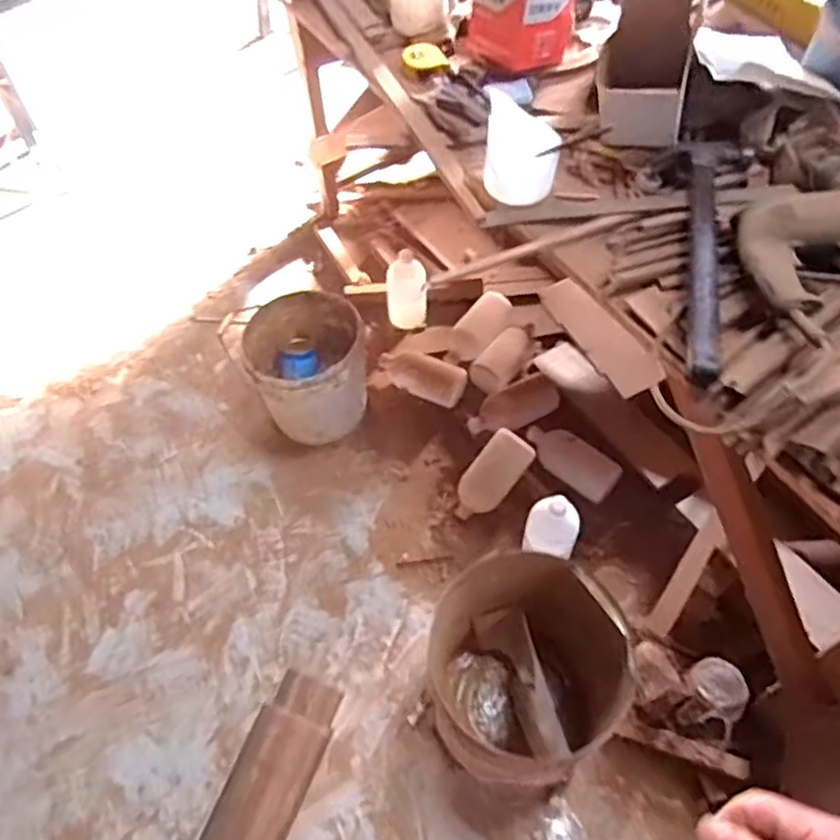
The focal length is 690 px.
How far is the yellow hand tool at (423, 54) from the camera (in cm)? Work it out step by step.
Opposite edges: (402, 60), (445, 54)
Actual span across the view ≈ 7.0 cm
Span in pixels = √((445 - 402)² + (60 - 54)²) = 43 px
Depth = focal length × actual span / span in pixels = 690 × 7.0 / 43 = 112.3 cm
